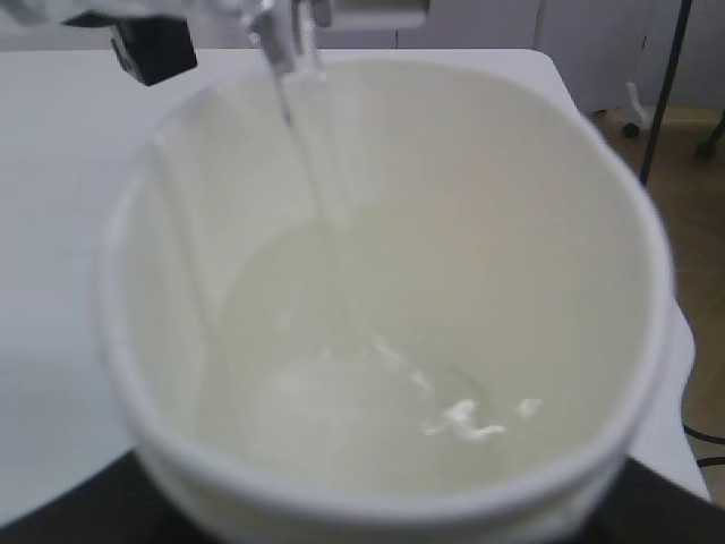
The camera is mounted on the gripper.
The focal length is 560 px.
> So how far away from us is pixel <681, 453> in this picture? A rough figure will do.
22 centimeters.
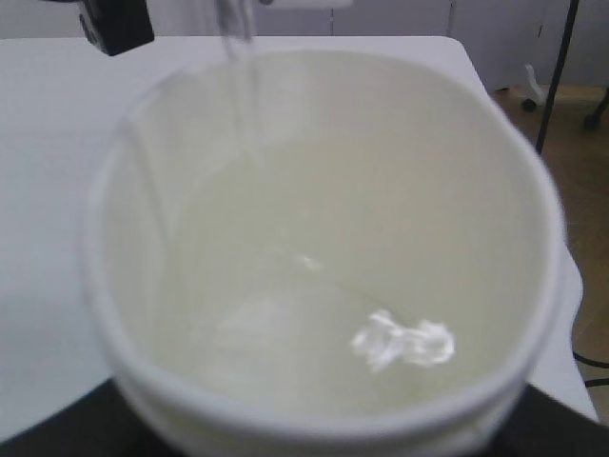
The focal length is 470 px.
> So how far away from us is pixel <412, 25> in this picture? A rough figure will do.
131 centimeters.
